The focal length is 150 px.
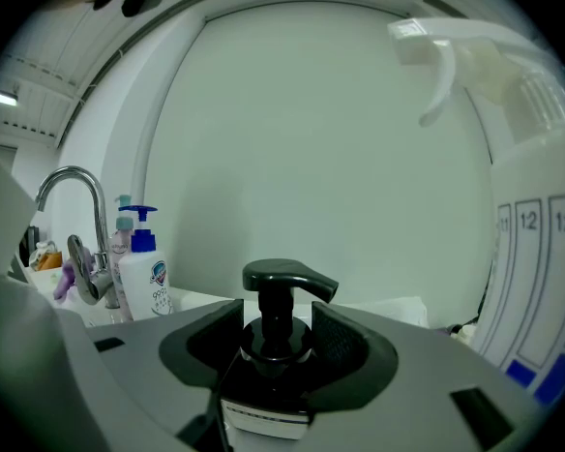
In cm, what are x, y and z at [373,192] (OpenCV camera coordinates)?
(22.4, -8.4, 32.3)

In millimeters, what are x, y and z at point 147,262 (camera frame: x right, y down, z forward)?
(-154, 41, 128)

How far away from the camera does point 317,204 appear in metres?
0.327

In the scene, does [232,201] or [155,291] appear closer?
[155,291]

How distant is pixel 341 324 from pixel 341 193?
0.307m

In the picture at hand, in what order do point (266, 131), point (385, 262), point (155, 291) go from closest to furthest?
point (155, 291) → point (385, 262) → point (266, 131)

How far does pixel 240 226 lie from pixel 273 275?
0.270 meters

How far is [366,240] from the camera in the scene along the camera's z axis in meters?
0.315

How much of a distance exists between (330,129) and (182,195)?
1.443ft

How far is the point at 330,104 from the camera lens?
358mm

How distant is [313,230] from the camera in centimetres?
32.2

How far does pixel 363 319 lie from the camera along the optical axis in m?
0.069

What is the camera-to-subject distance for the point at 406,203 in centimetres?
31.8

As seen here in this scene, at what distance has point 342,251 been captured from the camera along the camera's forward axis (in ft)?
1.034

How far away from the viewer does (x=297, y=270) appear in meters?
0.084

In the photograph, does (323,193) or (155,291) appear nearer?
(155,291)

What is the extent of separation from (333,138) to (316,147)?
0.056 m

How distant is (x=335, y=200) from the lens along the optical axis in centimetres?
32.6

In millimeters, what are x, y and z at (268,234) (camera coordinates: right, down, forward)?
(-32, 20, 328)

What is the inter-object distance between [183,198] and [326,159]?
15.26 inches

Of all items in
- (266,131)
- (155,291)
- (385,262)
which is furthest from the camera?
(266,131)

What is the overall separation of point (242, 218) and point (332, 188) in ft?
0.727

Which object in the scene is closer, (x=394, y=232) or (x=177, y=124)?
(x=394, y=232)
